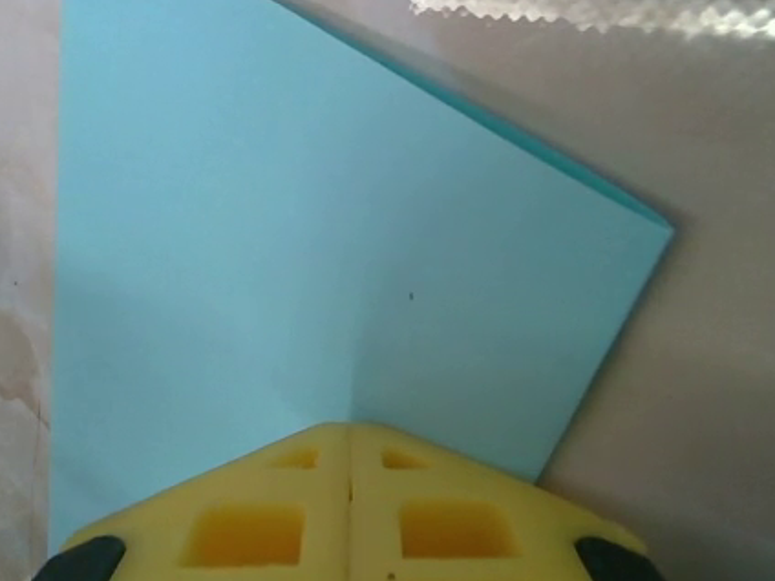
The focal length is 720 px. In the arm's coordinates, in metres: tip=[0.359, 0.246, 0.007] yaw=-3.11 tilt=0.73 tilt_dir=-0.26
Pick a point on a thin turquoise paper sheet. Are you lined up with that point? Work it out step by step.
Thin turquoise paper sheet: at (300, 243)
Going straight down, the gripper lands at: (362, 453)
Error right in the image ~ -0.008 m
Error up in the image ~ 0.028 m
Image right, in the arm's axes = (cos(yaw), sin(yaw)) = (cos(-3.11), sin(-3.11)) = (-1.000, -0.032)
Image up, in the arm's axes = (-sin(yaw), cos(yaw)) = (0.032, -1.000)
Move = error right * image right + error up * image up = -0.008 * (-1.000, -0.032) + 0.028 * (0.032, -1.000) = (0.009, -0.028) m
Goal = tip + move = (0.359, 0.246) + (0.009, -0.028) = (0.368, 0.218) m
Length of the move = sqrt(0.009**2 + (-0.028)**2) = 0.029 m
Lined up (within 0.02 m)? 0.029 >= 0.02, so no
